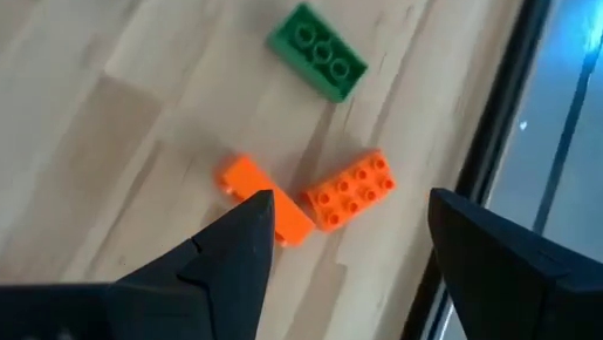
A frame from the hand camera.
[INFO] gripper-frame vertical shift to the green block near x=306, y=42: 2.7 centimeters up.
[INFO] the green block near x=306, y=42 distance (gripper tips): 16.3 centimeters.
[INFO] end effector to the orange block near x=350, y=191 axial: 13.6 centimeters.
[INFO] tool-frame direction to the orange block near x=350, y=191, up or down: Down.
